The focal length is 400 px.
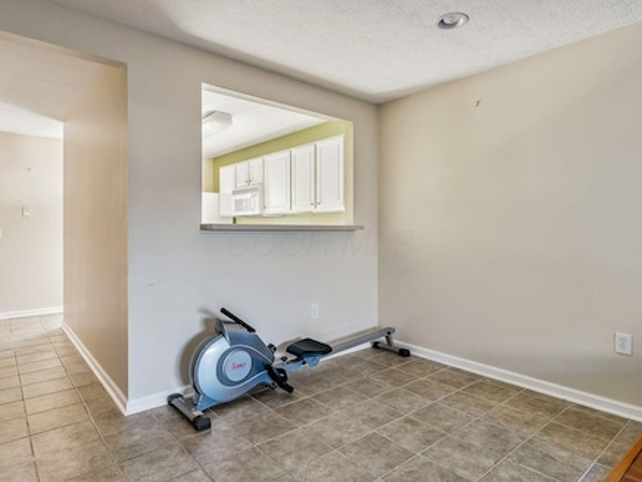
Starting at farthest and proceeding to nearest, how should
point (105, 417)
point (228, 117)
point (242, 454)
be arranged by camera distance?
1. point (228, 117)
2. point (105, 417)
3. point (242, 454)

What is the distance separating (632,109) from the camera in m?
2.35

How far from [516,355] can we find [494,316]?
1.04 feet

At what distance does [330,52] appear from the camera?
2716 millimetres

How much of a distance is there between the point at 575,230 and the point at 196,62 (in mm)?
2752

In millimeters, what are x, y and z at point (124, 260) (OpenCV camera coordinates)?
(-1226, 119, 2467)

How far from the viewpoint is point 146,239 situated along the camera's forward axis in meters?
2.48

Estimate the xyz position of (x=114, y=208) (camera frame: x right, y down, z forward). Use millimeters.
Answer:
(-1386, -217, 2651)

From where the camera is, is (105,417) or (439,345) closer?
(105,417)

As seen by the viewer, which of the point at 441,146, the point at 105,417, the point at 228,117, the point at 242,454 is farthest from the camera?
the point at 228,117

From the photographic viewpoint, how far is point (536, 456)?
201cm

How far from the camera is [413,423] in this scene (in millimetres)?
2350

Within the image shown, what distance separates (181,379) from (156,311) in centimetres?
50

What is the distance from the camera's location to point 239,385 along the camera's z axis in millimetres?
2557

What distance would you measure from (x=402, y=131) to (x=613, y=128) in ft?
5.47

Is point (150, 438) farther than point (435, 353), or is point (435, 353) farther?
point (435, 353)

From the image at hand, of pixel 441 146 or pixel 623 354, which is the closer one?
pixel 623 354

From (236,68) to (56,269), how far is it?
4143 millimetres

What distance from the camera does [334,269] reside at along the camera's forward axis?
11.9 ft

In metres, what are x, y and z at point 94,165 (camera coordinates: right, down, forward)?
(-1.76, -0.58, 3.08)

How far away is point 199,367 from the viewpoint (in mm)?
2392

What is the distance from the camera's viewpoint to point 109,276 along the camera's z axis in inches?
109

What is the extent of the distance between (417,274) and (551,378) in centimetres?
129
